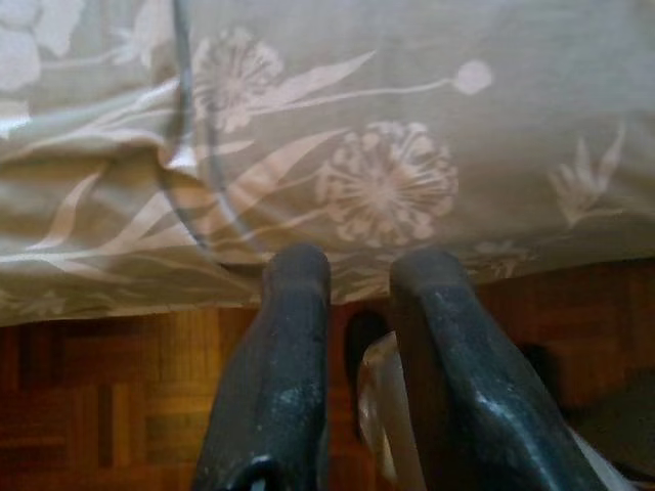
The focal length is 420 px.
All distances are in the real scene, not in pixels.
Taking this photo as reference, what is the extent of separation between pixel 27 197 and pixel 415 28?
0.244 m

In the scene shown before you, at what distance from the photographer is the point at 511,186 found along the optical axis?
0.239 m

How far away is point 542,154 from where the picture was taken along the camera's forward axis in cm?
23.4

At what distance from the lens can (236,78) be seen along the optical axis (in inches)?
9.40

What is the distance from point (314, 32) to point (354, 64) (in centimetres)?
3.1

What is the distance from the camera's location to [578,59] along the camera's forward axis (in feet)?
0.767

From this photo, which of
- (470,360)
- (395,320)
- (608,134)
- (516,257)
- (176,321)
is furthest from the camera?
(176,321)

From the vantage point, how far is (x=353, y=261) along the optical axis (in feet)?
0.880

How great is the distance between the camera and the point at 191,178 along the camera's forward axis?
0.239 metres

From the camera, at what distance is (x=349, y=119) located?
0.236m

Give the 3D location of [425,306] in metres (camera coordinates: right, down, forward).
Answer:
(0.017, 0.011, 0.072)

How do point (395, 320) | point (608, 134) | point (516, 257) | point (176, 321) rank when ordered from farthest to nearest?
point (176, 321) > point (516, 257) > point (608, 134) > point (395, 320)

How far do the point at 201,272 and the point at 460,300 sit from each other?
0.220 m

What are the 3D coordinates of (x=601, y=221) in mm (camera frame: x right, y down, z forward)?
(169, -14, 251)

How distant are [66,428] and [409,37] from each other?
77.5 cm

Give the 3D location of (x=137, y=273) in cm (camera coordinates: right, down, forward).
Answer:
(-12.0, 1.9, 26.1)

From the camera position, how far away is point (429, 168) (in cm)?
23.8

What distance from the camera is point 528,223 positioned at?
0.251 m

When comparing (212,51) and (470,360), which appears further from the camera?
(212,51)

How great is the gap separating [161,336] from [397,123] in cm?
58.3

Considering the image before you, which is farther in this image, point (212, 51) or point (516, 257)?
point (516, 257)

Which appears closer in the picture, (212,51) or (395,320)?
(395,320)

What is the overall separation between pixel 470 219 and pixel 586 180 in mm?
70
